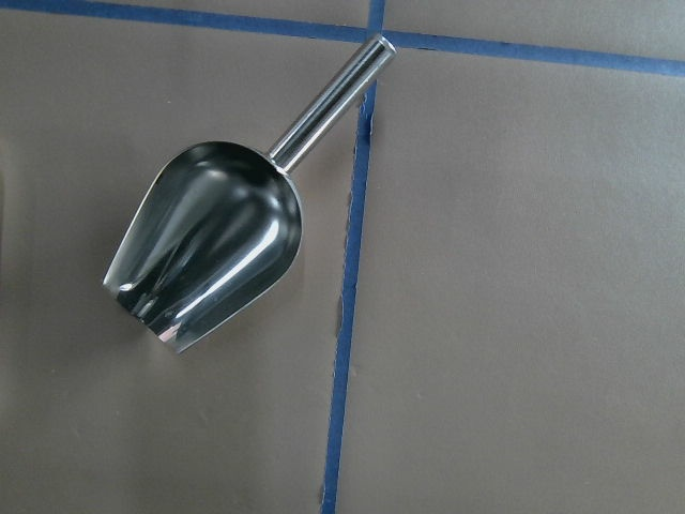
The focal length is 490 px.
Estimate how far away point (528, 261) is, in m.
0.344
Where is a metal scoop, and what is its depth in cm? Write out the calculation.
Position in the image: (209, 252)
Edge pixels: (138, 319), (382, 36)
Span in pixels = √((382 - 138)² + (319 - 36)²) = 374 px
True span ≈ 23.3 cm
Depth = focal length · true span / span in pixels = 490 · 23.3 / 374 = 30.5 cm
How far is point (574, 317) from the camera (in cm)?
34.7
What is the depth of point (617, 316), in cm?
34.8
